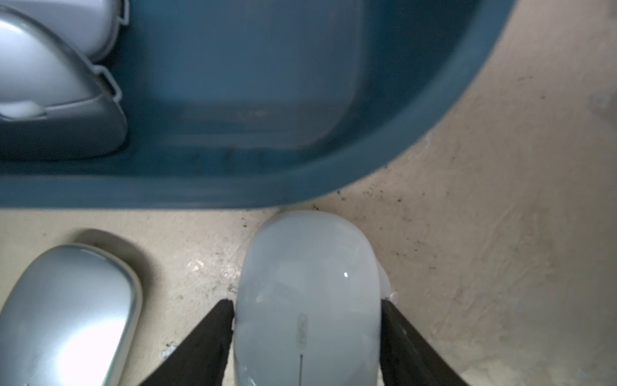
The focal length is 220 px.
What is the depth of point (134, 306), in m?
0.102
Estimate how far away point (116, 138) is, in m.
0.097
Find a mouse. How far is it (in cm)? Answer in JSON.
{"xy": [300, 351], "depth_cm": 7.3}
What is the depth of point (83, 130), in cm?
8.9
